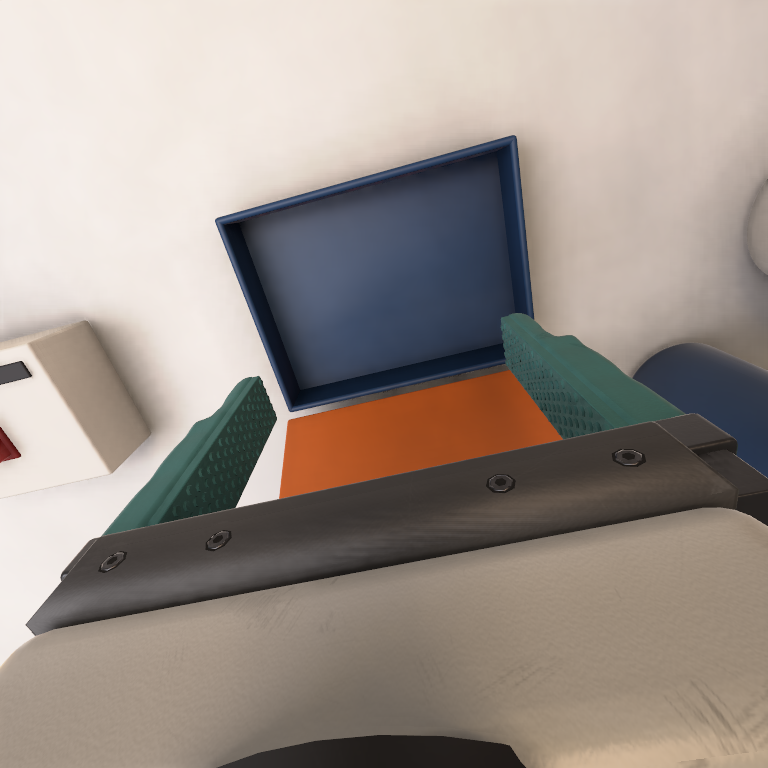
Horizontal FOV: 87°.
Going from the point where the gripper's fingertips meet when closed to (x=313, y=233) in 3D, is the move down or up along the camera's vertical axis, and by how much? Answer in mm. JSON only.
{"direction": "up", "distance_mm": 83}

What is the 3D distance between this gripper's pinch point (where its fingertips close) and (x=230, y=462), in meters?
0.077

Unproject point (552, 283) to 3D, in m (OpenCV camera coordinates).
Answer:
(0.107, -0.064, 0.256)

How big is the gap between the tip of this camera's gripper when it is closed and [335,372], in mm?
96

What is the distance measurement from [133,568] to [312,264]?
20.5cm

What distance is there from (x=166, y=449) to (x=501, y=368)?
0.837 ft

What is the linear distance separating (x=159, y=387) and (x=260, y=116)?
0.609 ft

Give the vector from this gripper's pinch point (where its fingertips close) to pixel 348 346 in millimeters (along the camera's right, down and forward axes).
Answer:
(-23, -19, 82)

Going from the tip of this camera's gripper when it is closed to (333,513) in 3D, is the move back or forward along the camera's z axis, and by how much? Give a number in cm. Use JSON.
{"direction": "back", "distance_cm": 11.5}

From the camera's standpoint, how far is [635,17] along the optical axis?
0.202 metres

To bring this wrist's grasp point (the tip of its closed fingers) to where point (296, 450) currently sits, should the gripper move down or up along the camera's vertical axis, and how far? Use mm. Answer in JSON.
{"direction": "down", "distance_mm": 45}

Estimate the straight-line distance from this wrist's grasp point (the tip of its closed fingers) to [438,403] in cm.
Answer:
6.3

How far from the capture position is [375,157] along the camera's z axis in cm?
22.7

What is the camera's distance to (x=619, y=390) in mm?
101

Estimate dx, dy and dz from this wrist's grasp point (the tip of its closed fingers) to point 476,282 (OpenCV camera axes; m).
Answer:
(0.058, -0.057, 0.066)

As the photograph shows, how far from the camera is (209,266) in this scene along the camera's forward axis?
25.0cm

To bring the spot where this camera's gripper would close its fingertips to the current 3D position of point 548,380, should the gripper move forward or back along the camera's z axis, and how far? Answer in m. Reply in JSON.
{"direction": "back", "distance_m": 0.057}

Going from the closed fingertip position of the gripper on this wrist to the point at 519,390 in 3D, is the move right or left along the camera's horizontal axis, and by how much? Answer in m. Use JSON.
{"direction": "right", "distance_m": 0.078}

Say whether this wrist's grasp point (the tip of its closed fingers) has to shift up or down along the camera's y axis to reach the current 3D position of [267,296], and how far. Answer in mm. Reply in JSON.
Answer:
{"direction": "up", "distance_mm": 49}

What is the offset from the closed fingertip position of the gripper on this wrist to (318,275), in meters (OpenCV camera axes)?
(-0.040, -0.061, 0.063)
